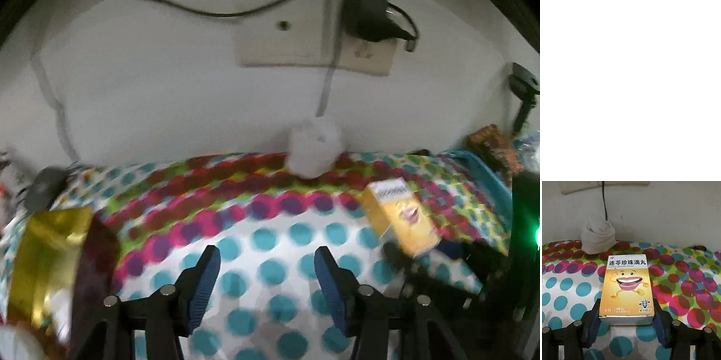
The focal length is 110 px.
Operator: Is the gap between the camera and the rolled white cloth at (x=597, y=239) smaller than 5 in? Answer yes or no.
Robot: no
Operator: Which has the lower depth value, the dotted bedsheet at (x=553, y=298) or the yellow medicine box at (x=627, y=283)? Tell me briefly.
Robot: The yellow medicine box, it seems.
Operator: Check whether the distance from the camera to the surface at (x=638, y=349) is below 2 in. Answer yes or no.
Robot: no
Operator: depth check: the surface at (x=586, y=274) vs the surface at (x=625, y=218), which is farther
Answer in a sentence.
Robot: I'd go with the surface at (x=625, y=218).
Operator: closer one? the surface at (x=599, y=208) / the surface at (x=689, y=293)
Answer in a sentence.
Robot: The surface at (x=689, y=293) is closest.
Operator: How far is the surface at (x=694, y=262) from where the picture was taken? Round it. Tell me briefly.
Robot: 7 in.
